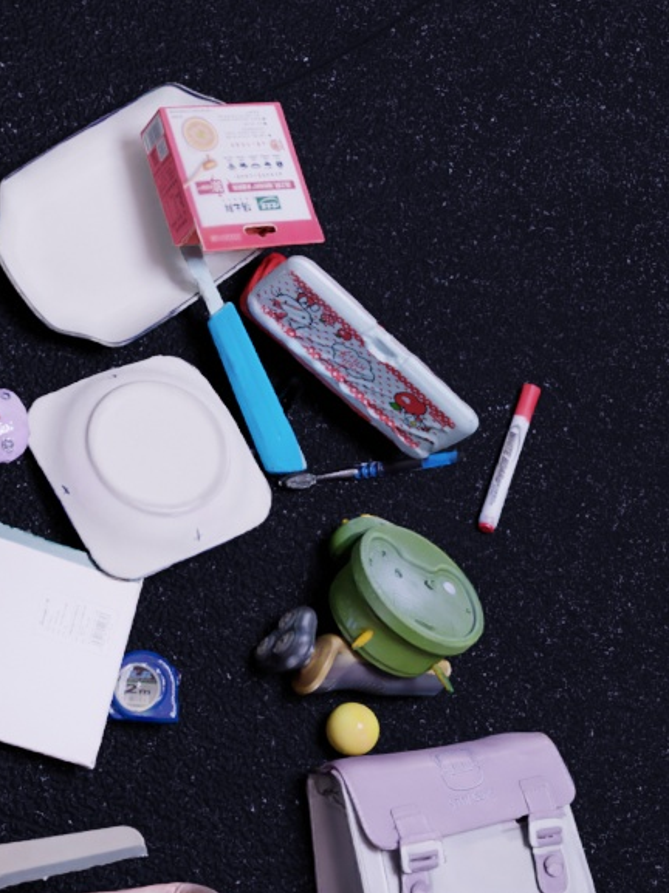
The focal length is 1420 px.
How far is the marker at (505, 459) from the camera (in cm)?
123.1
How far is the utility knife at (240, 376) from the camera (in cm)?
111.9
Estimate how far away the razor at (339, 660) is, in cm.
110.7
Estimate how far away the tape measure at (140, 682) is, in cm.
104.3
